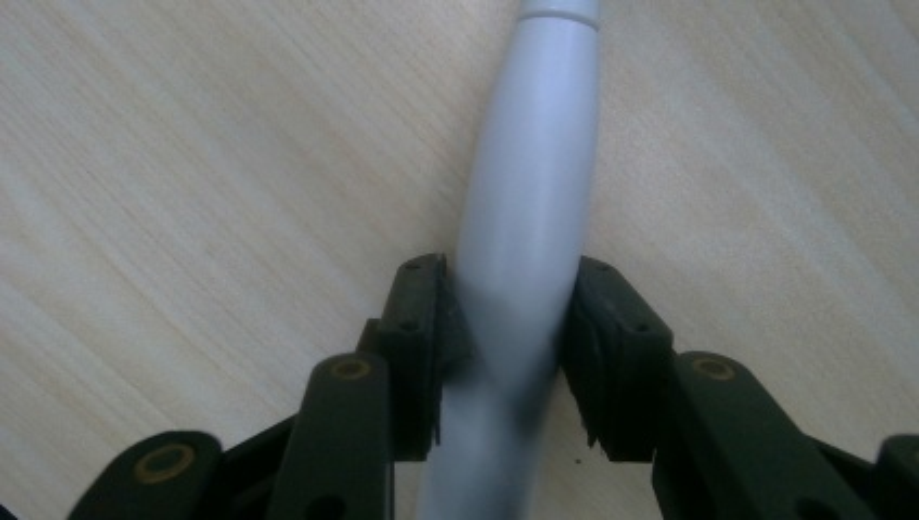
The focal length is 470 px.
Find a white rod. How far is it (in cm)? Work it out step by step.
Location: (525, 213)
Endpoints: (459, 252), (575, 269)
Apparent size = sqrt((575 - 459)^2 + (269 - 252)^2) = 117 px
True size ≈ 2.2 cm
Depth = focal length * true size / apparent size = 470 * 2.2 / 117 = 8.8 cm
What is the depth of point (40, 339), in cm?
12.2
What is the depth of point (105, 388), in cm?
12.4
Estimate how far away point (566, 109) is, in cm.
8.2
